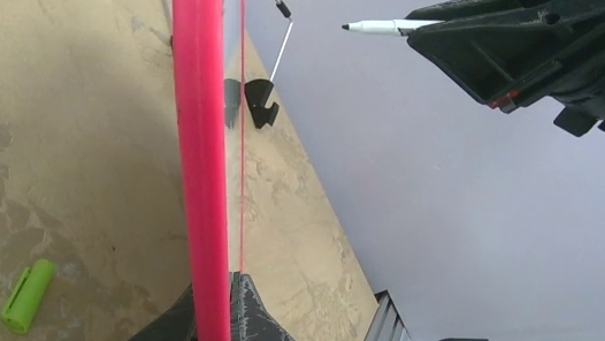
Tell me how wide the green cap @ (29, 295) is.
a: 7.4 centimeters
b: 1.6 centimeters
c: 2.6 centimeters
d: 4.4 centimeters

b: 1.6 centimeters

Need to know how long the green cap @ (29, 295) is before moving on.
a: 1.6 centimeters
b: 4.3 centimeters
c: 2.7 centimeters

b: 4.3 centimeters

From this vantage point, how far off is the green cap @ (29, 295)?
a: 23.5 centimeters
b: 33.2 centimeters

a: 23.5 centimeters

